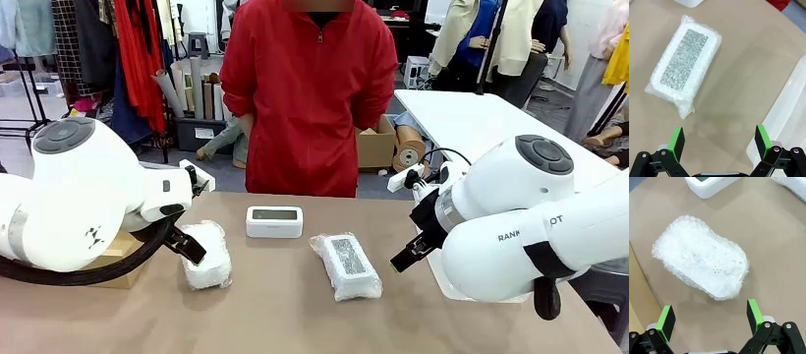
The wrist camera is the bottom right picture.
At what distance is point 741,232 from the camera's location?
255 millimetres

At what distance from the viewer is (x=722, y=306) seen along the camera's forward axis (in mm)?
241

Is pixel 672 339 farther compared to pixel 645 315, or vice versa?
pixel 672 339

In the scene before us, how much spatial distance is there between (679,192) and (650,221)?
3.88 inches

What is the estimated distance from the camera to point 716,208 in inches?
10.45

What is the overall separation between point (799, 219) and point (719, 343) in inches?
12.15

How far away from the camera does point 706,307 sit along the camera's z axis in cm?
24.3

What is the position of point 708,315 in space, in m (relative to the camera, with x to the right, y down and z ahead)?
(-0.016, 0.095, 0.241)

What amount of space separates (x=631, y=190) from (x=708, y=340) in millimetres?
2109

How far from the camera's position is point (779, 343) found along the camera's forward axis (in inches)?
3.45

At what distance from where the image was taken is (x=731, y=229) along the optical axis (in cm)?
25.7

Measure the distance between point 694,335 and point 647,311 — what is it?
0.104m

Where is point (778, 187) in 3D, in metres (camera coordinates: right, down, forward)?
(0.148, -0.186, 0.260)

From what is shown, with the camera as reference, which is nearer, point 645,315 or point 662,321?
point 662,321

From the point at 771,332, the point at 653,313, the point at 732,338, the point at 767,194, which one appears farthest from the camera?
the point at 767,194

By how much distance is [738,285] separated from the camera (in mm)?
189

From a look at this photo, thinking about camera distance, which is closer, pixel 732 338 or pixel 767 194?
pixel 732 338

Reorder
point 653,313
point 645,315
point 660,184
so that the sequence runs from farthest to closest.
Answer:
1. point 660,184
2. point 653,313
3. point 645,315

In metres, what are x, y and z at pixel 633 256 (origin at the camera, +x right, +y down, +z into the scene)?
(-0.189, -0.022, 0.262)

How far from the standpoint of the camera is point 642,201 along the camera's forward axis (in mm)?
289

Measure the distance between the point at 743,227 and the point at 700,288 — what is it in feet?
0.475

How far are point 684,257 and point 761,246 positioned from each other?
0.147 meters

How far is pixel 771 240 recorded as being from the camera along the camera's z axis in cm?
24.7
